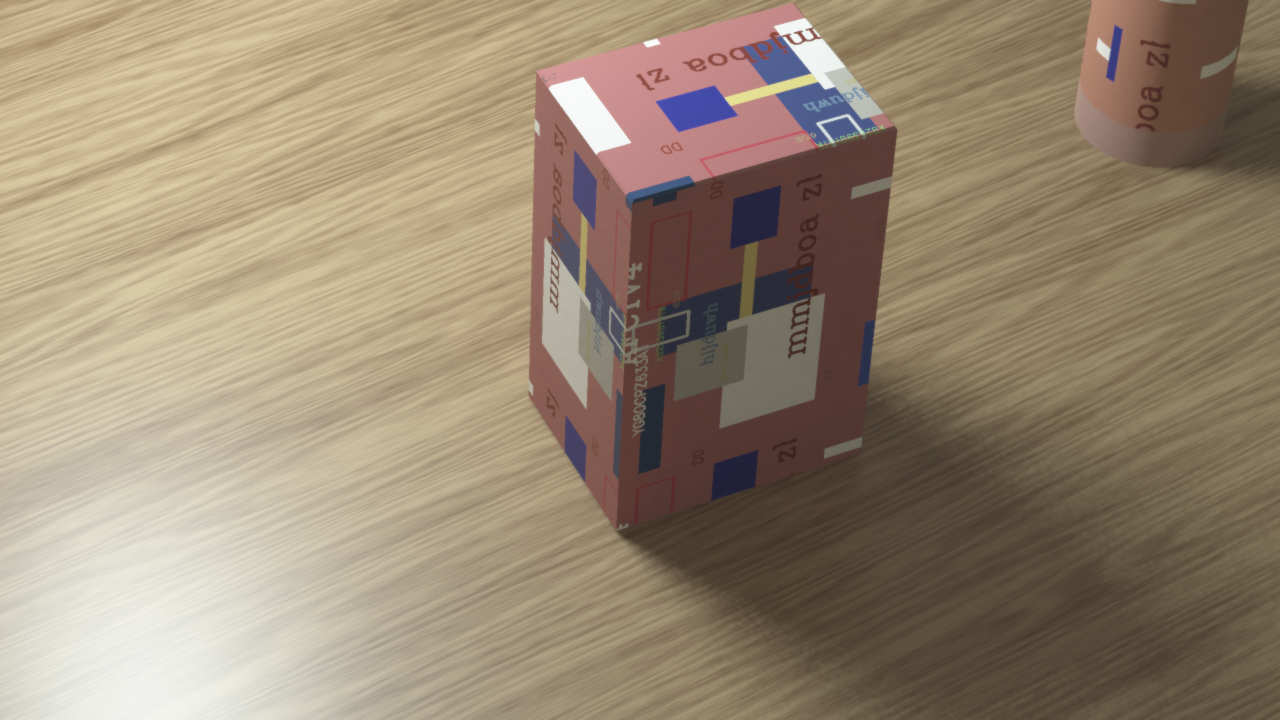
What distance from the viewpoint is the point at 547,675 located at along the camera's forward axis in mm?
962

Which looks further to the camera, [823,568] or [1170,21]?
[1170,21]

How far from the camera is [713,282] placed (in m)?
0.952

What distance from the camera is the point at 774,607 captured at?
98.4 cm

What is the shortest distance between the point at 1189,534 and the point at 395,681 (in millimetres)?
238

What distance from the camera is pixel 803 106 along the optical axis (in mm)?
950

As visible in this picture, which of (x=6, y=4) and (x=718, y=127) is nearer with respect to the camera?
(x=718, y=127)

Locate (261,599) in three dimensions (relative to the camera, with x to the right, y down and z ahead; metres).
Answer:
(-0.107, 0.068, 0.978)

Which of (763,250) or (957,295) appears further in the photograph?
(957,295)

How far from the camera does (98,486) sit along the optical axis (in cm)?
100.9

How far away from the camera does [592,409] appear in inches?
39.06

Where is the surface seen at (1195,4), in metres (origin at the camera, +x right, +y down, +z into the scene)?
(0.175, -0.112, 1.090)

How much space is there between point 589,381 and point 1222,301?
223 millimetres

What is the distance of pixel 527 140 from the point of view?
113.3cm

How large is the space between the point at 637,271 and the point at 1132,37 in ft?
0.802

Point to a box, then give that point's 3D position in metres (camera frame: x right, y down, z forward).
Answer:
[705,261], at (0.018, -0.027, 0.945)

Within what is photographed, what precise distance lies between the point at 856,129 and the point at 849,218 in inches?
1.14

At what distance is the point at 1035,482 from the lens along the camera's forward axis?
1.025 metres
